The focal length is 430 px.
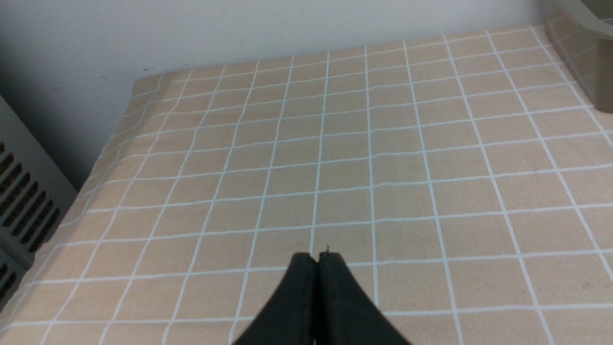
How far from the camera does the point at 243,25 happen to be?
1.861 ft

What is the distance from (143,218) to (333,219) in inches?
6.95

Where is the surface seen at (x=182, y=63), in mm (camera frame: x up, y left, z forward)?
(162, 179, 618)

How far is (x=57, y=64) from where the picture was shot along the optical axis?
642 mm

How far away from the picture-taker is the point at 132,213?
0.405 meters

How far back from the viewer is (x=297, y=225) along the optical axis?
0.352m

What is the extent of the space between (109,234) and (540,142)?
38.4 centimetres

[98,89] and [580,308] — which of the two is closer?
[580,308]

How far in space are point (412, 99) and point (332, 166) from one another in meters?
0.123

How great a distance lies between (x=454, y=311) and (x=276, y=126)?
0.267 m

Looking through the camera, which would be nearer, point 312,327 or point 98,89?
point 312,327

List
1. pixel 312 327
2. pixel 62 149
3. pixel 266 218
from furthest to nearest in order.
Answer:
1. pixel 62 149
2. pixel 266 218
3. pixel 312 327

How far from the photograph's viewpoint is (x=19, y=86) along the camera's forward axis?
2.218 feet

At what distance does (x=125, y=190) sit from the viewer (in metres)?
0.433

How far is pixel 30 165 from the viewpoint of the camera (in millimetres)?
634

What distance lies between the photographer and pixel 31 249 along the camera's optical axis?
602 millimetres

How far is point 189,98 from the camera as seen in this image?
0.548m

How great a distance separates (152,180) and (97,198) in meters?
0.056

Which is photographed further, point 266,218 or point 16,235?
point 16,235

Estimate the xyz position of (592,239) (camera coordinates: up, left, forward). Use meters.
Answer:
(-0.041, -0.189, 0.289)

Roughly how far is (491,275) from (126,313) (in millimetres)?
259

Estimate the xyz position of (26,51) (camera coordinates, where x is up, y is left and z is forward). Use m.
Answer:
(0.184, 0.411, 0.632)

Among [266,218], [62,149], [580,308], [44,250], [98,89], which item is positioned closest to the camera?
[580,308]
